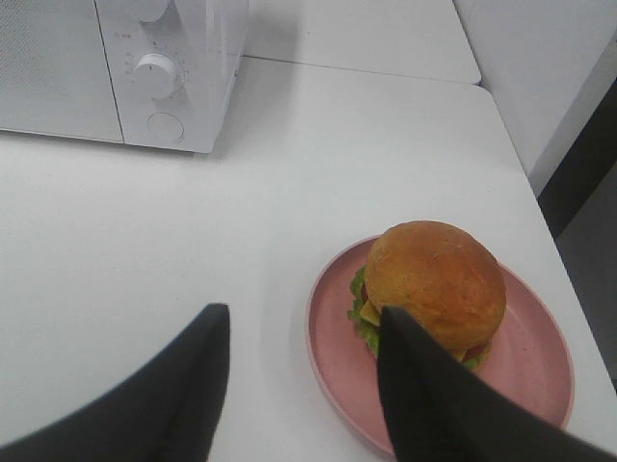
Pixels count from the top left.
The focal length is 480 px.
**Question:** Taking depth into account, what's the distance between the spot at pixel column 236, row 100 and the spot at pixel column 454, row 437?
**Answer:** ~22.5 in

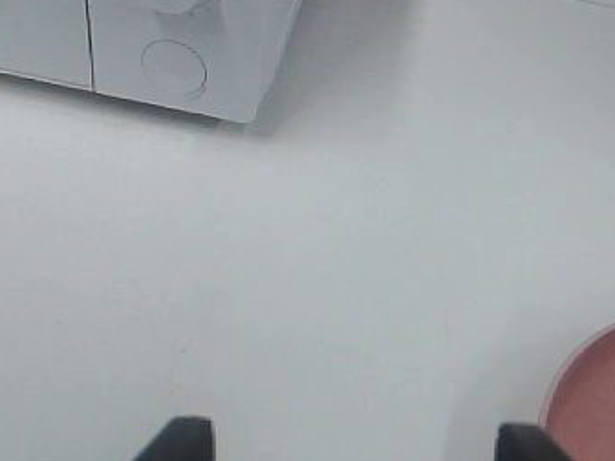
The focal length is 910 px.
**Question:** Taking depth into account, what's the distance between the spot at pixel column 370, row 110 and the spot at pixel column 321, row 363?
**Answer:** ~7.5 in

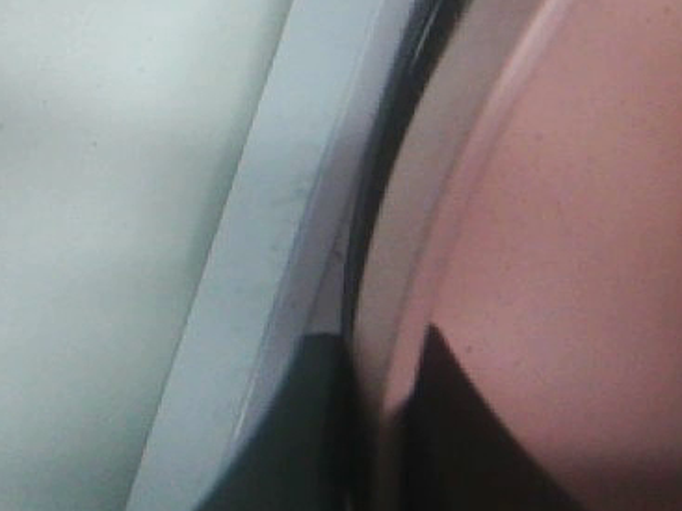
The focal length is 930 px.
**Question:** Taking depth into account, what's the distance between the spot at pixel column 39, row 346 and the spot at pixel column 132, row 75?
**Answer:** ~2.3 in

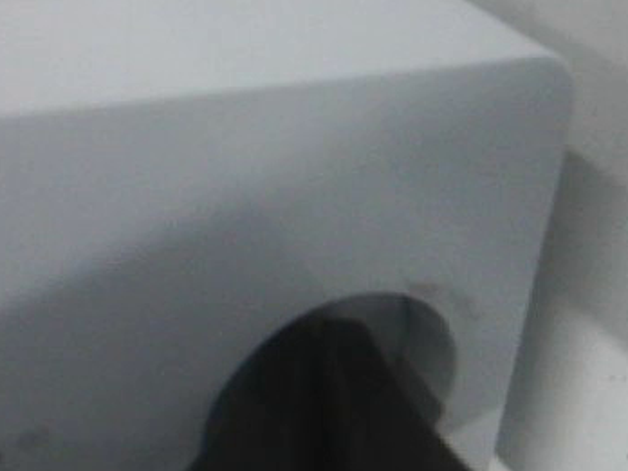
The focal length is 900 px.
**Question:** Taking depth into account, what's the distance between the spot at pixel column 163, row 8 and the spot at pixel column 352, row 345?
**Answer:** ~1.8 in

